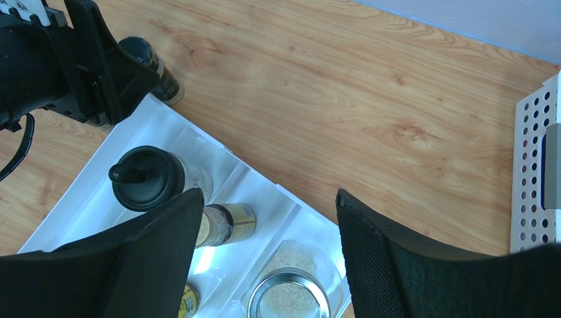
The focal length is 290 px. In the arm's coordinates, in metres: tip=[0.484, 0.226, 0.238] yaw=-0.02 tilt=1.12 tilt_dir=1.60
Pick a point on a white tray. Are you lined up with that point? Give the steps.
White tray: at (227, 265)
Going straight down, the gripper lands at: (288, 214)
Offset right in the image ≈ -0.076 m
Offset up in the image ≈ -0.061 m
Image right, in the arm's axes = (cos(yaw), sin(yaw)) = (cos(-0.02), sin(-0.02)) = (1.000, -0.020)
Image up, in the arm's axes = (-sin(yaw), cos(yaw)) = (0.020, 1.000)
Move = offset right × image right + offset up × image up = -0.076 × (1.000, -0.020) + (-0.061) × (0.020, 1.000) = (-0.077, -0.059) m
Goal = tip + move = (0.484, 0.226) + (-0.077, -0.059) = (0.407, 0.167) m
Distance to move = √((-0.077)² + (-0.059)²) = 0.097 m
Lined up (within 0.02 m)? 0.097 ≥ 0.02, so no
